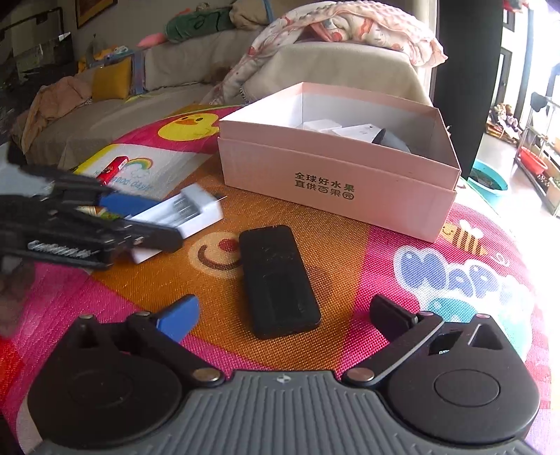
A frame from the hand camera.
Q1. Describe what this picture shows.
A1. A gripper reaches over a colourful patterned surface with a small dark block on it, an open pinkish box behind it and a sofa in the background.

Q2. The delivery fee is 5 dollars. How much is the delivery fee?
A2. 5 dollars

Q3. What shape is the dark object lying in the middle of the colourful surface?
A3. It is a rectangle with rounded corners.

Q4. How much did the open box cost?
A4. The photo doesn't show what the box cost.

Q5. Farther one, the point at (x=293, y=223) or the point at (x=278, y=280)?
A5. the point at (x=293, y=223)

